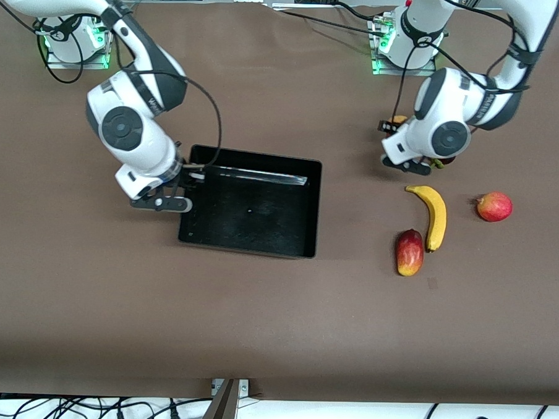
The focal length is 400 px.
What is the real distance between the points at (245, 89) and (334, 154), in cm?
33.4
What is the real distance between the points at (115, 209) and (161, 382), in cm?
46.3
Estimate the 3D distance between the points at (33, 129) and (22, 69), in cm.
22.2
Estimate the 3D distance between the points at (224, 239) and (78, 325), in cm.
42.3
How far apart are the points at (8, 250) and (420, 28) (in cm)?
127.4
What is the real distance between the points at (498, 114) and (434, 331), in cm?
54.3
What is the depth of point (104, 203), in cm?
111.9
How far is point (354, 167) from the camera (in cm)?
115.0
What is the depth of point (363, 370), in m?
0.98
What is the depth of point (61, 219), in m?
1.10
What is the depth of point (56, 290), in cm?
103.8
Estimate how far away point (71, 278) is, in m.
1.05
